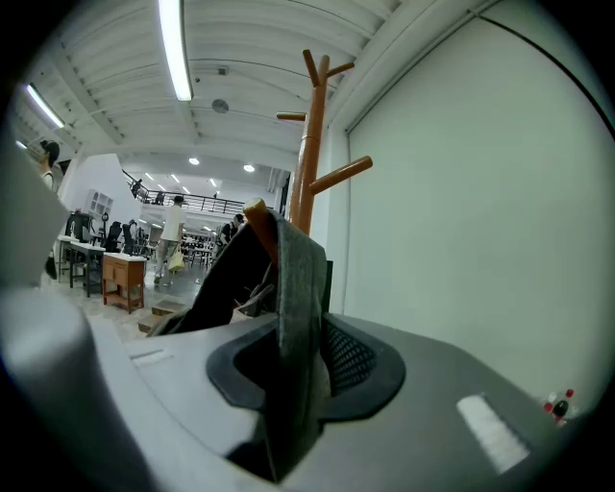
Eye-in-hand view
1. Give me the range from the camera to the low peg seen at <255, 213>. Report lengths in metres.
approximately 0.103 m
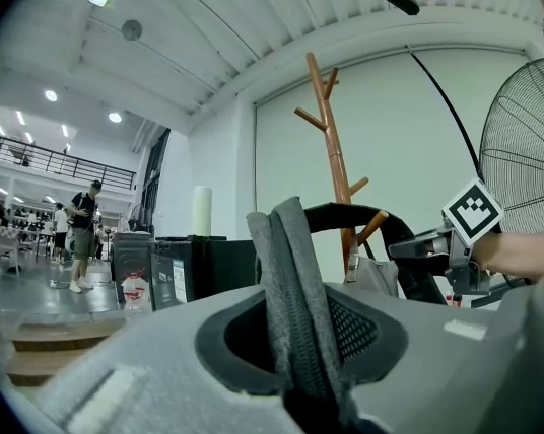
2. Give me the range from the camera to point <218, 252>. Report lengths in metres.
approximately 0.381 m
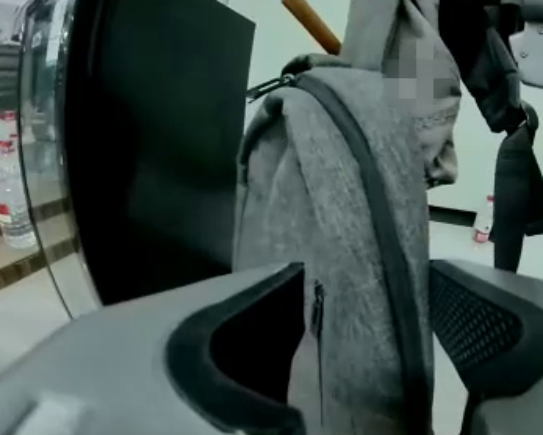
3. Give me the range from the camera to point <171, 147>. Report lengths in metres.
approximately 0.404 m
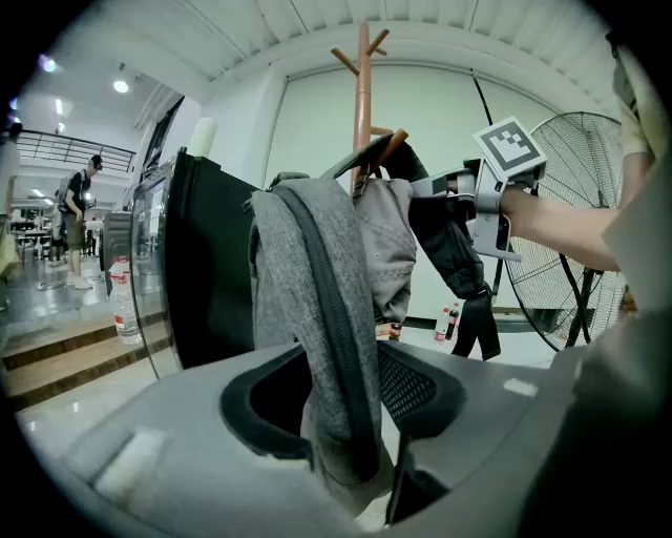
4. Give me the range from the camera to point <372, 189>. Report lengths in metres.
approximately 0.200 m
